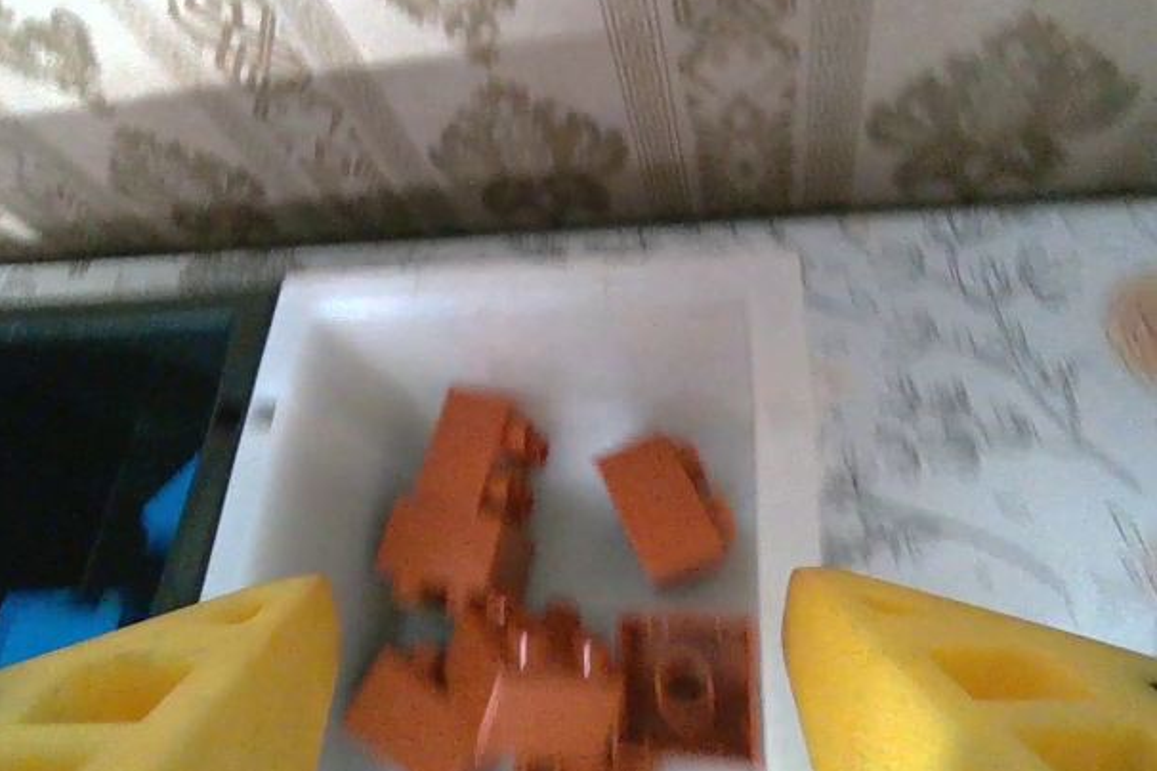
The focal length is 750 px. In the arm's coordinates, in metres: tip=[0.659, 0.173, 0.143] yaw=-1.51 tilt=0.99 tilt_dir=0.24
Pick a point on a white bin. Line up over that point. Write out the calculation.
White bin: at (611, 354)
Spot straight below the gripper: (666, 676)
Offset right in the picture ≈ -0.002 m
Offset up in the picture ≈ 0.066 m
Picture right, in the arm's axes = (cos(yaw), sin(yaw)) = (cos(-1.51), sin(-1.51)) = (0.061, -0.998)
Picture up, in the arm's axes = (-sin(yaw), cos(yaw)) = (0.998, 0.061)
Move = offset right · picture right + offset up · picture up = -0.002 · (0.061, -0.998) + 0.066 · (0.998, 0.061) = (0.066, 0.006) m
Target = tip + move = (0.659, 0.173) + (0.066, 0.006) = (0.725, 0.179) m
Length of the move = √(0.066² + 0.006²) = 0.066 m
Already lined up (within 0.02 m)? 0.066 ≥ 0.02, so no
